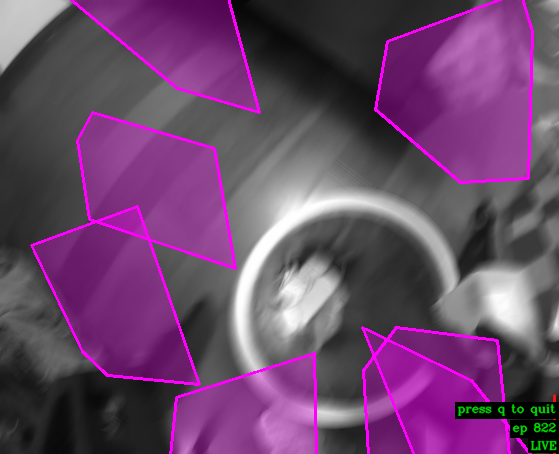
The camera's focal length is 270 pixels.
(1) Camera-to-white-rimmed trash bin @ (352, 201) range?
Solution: 10.8 inches
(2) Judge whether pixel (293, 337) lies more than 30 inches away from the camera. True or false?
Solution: false
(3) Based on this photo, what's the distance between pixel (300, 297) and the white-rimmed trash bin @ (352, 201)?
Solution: 8.2 inches
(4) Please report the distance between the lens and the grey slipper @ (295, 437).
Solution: 15.3 inches
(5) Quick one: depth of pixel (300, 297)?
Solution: 16.6 inches
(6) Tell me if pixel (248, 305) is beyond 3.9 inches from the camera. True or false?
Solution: true
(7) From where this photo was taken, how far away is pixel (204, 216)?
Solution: 20.9 inches
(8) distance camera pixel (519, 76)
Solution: 9.9 inches
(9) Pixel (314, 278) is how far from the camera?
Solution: 17.3 inches
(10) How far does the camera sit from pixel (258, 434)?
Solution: 17.9 inches
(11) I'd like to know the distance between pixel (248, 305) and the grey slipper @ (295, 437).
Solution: 13.8 inches
